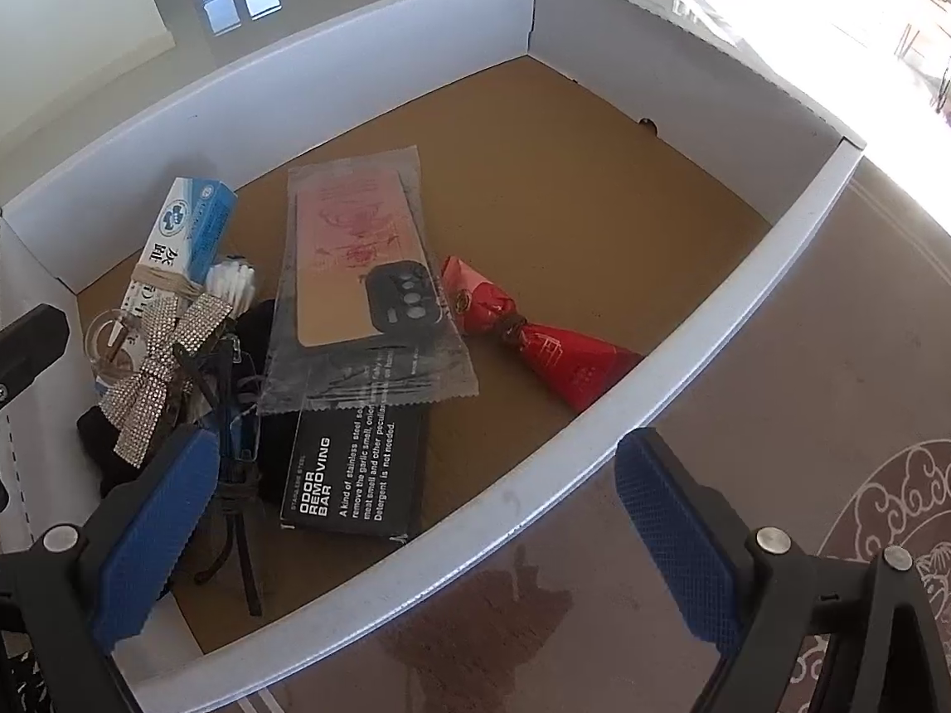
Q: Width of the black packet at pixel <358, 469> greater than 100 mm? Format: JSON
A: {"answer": false}
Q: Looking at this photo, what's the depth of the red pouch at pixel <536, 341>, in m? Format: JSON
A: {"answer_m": 0.266}
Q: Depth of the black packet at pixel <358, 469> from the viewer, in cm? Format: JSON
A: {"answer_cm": 22.1}
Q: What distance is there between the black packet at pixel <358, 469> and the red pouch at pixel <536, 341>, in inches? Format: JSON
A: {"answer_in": 4.5}
